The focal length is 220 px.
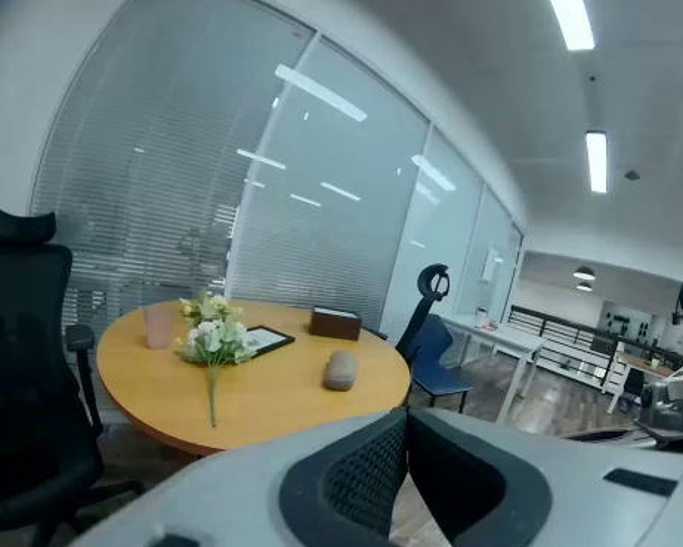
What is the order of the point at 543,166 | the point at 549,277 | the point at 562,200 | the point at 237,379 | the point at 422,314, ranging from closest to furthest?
the point at 237,379
the point at 422,314
the point at 543,166
the point at 562,200
the point at 549,277

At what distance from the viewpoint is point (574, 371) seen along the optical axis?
2.17 m

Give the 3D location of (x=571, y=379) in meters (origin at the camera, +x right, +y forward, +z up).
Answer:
(3.623, 2.139, -1.680)

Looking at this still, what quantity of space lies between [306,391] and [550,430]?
2.23m

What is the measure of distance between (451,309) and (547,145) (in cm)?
237.4

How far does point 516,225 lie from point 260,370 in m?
3.87

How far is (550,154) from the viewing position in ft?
6.16

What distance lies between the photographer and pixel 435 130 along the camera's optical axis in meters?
1.66

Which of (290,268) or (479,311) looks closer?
(290,268)

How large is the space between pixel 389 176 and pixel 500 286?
262.2cm

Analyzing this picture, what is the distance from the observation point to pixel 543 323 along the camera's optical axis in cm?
283.3

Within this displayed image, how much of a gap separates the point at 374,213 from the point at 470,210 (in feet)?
4.26

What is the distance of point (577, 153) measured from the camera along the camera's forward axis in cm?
158.5

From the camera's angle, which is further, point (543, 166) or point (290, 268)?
point (543, 166)

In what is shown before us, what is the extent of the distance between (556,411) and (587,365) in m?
1.93

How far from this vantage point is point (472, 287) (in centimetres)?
236.7

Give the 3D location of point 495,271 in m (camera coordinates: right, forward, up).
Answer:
(2.156, 2.671, 0.074)

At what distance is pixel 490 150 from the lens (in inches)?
82.99

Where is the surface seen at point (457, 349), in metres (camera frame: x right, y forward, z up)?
(1.377, 2.343, -0.922)

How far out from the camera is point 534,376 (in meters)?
2.29

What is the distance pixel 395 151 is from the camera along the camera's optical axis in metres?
1.50

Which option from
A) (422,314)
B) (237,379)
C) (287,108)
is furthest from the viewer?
(287,108)
